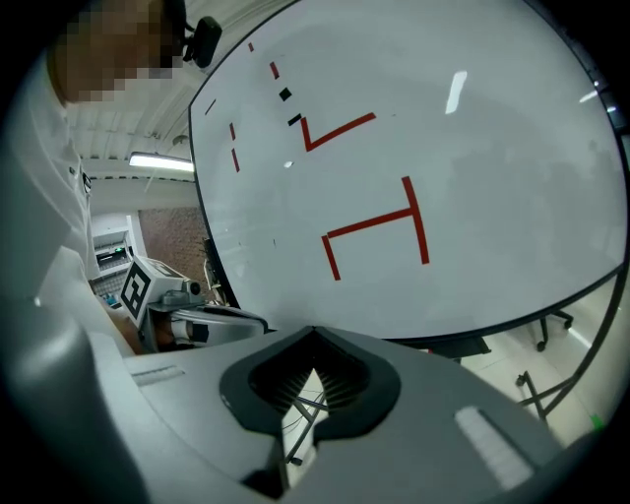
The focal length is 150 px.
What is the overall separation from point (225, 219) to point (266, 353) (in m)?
0.39

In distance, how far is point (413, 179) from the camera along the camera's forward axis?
0.17m

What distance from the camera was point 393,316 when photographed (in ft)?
0.74

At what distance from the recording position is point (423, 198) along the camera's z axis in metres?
0.17

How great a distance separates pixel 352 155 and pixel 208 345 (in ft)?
0.98

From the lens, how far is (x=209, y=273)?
104.21 inches

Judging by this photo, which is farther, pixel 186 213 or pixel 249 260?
pixel 186 213

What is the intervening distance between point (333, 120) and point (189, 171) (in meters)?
3.78

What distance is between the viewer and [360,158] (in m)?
0.19

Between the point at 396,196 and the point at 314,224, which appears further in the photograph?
the point at 314,224

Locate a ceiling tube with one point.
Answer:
(158, 159)

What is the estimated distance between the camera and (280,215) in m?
0.27

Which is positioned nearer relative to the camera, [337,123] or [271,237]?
[337,123]

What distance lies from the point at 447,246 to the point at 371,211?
0.12m

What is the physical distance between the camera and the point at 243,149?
0.27 metres

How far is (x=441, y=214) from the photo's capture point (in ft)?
0.53

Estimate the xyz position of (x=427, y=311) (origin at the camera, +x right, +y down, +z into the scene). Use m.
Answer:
(0.181, 0.098, 0.197)

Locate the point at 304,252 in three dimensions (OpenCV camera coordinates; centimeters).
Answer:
(-2.1, 0.3, 27.0)
